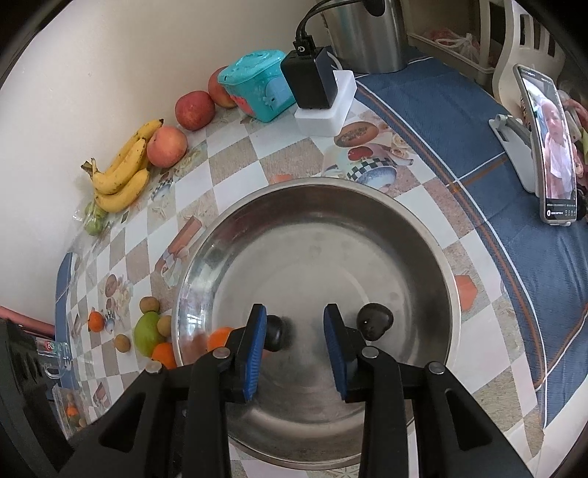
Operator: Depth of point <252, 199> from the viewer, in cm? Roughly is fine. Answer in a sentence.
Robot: Measured from the camera, point <252, 199> is 19 cm away.
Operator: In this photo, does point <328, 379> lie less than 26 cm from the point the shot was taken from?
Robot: yes
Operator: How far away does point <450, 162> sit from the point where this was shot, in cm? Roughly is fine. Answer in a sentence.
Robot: Seen from the camera, point <450, 162> lies at a depth of 17 cm.
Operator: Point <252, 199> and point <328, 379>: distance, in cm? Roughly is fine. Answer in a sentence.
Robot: The distance from point <252, 199> to point <328, 379> is 17 cm.
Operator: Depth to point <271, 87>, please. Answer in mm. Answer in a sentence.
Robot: In camera coordinates, point <271, 87> has a depth of 227 mm.
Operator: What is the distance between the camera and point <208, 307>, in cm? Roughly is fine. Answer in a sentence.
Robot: From where the picture was taken, point <208, 307> is about 21 cm away.
